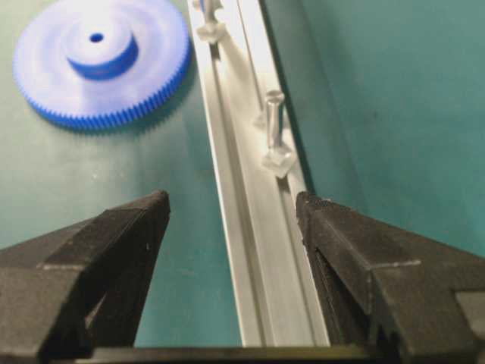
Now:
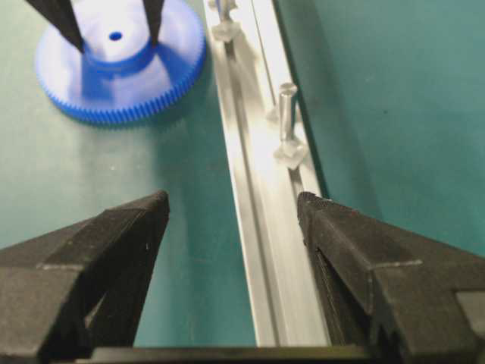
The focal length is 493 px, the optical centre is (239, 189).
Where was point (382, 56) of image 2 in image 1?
[371, 57]
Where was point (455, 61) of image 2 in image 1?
[445, 61]
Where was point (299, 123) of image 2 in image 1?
[287, 129]
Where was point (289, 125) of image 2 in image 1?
[277, 132]
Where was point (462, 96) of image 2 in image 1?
[453, 98]
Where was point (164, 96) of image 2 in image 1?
[147, 100]
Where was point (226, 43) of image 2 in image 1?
[211, 44]
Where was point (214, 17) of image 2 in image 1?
[198, 18]
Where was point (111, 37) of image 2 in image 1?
[92, 39]
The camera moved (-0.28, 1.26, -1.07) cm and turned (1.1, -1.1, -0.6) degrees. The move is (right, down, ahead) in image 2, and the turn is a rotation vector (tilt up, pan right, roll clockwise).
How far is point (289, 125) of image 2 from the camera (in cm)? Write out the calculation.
Same point in image 1: (277, 132)
Lens distortion: small
With the camera's turn undone = (277, 132) rotated by (-1.1, 1.1, 0.6) degrees = (287, 142)
Parallax in y = 142 − 125 = 17 px
Pixels from centre = 142 − 189 = -47 px
Depth = (focal length × move down − pixels from centre × move ahead) ÷ parallax = (493 × 1.26 − (-47) × (-1.07)) ÷ 17 = (621.18 − 50.29) ÷ 17 = 570.89 ÷ 17 = 33.6 cm
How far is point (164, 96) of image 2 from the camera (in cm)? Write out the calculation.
Same point in image 1: (147, 100)
Lens distortion: small
With the camera's turn undone = (147, 100) rotated by (-1.1, 1.1, 0.6) degrees = (158, 109)
Parallax in y = 109 − 96 = 13 px
Pixels from centre = 109 − 189 = -80 px
Depth = (focal length × move down − pixels from centre × move ahead) ÷ parallax = (493 × 1.26 − (-80) × (-1.07)) ÷ 13 = (621.18 − 85.6) ÷ 13 = 535.58 ÷ 13 = 41.2 cm
